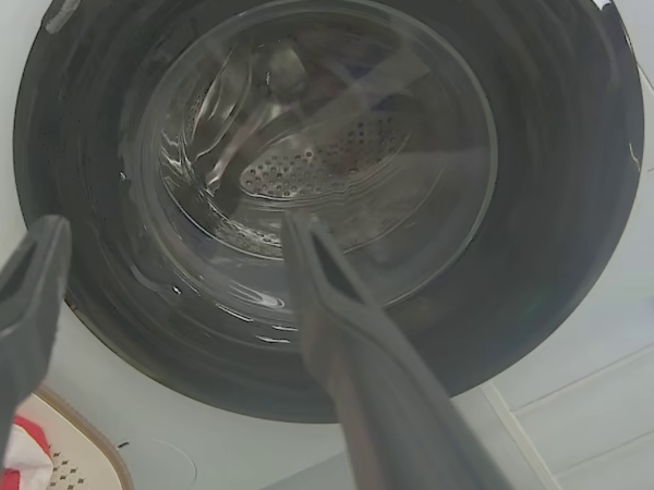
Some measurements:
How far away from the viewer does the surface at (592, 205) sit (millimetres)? 463 millimeters.
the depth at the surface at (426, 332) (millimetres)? 533 millimeters.
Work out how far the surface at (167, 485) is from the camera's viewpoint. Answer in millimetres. 688 millimeters.
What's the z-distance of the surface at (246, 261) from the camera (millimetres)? 562 millimeters.
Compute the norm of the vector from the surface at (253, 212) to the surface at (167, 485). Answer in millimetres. 400 millimeters.
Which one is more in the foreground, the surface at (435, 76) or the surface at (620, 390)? The surface at (435, 76).
